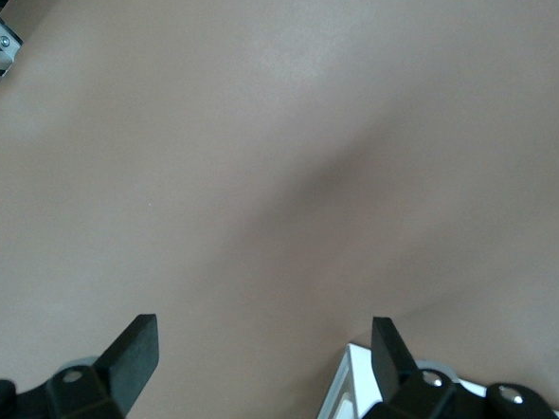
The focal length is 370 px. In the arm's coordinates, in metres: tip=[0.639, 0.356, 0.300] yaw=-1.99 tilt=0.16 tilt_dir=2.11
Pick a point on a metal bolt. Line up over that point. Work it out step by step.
Metal bolt: at (510, 394)
Spot straight below the gripper: (303, 181)
Error right in the picture: about 0.073 m
Error up in the picture: about 0.022 m (measured parallel to the ground, though from here the point appears below the landing spot)
Picture right, in the arm's axes = (cos(yaw), sin(yaw)) = (cos(-1.99), sin(-1.99)) = (-0.407, -0.913)
Picture up, in the arm's axes = (-sin(yaw), cos(yaw)) = (0.913, -0.407)
Move = error right * picture right + error up * picture up = 0.073 * (-0.407, -0.913) + 0.022 * (0.913, -0.407) = (-0.010, -0.076) m
Target = tip + move = (0.639, 0.356) + (-0.010, -0.076) = (0.629, 0.280) m
Length of the move = sqrt((-0.010)^2 + (-0.076)^2) = 0.077 m
Lined up to begin with (within 0.02 m)? 0.077 >= 0.02, so no
